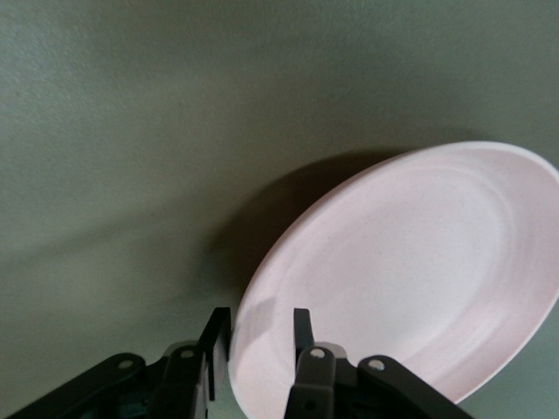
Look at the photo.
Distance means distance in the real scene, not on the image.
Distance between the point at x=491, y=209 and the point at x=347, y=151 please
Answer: approximately 9.4 cm
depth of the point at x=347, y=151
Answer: approximately 15.5 cm
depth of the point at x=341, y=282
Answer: approximately 18.1 cm
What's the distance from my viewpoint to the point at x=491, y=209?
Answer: approximately 18.5 cm
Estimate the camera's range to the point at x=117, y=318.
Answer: approximately 16.3 cm
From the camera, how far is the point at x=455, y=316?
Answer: approximately 22.0 cm
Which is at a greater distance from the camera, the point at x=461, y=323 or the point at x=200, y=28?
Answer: the point at x=461, y=323
